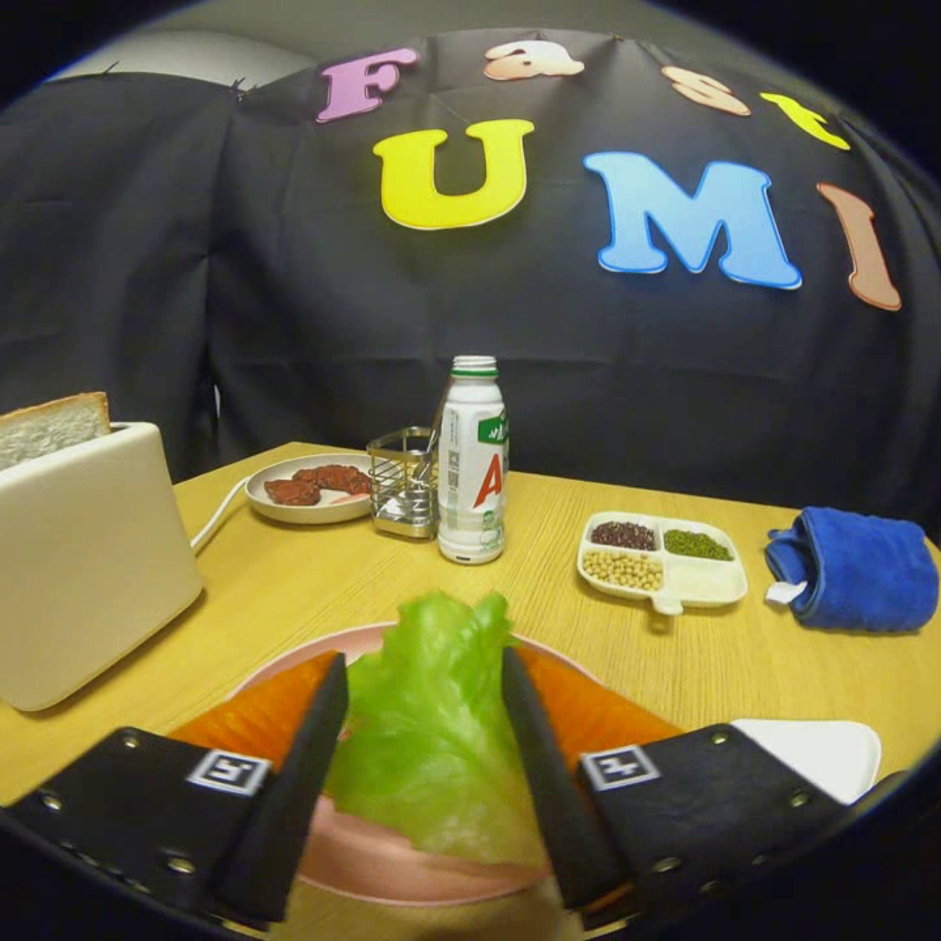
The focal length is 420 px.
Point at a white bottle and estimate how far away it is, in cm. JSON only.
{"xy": [473, 463], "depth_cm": 33.1}
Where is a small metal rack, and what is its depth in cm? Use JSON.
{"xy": [404, 481], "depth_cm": 40.1}
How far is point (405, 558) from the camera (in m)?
0.379
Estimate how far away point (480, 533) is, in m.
0.354
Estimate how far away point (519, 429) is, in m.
0.650
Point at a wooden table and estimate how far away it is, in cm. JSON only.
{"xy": [313, 590], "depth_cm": 32.9}
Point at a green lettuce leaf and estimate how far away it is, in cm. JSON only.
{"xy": [431, 733], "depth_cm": 11.3}
